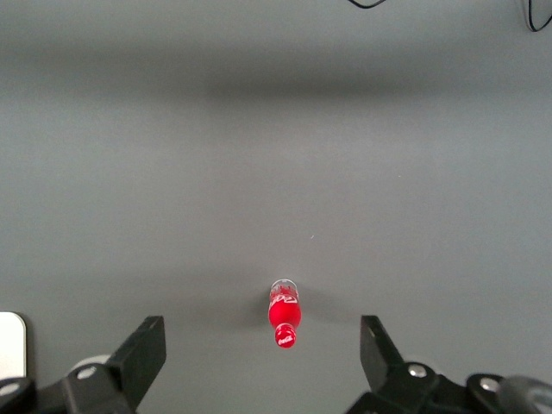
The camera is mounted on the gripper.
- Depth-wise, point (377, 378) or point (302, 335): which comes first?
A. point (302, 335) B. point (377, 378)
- B
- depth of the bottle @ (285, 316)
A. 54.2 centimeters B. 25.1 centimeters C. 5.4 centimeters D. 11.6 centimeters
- A
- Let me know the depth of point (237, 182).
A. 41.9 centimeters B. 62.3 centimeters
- B
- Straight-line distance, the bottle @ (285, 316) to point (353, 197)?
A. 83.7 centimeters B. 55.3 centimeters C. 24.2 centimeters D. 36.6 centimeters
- C
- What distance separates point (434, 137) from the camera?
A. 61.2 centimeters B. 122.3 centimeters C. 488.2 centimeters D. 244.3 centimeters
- A
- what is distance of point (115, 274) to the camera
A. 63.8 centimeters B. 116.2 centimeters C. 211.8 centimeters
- A
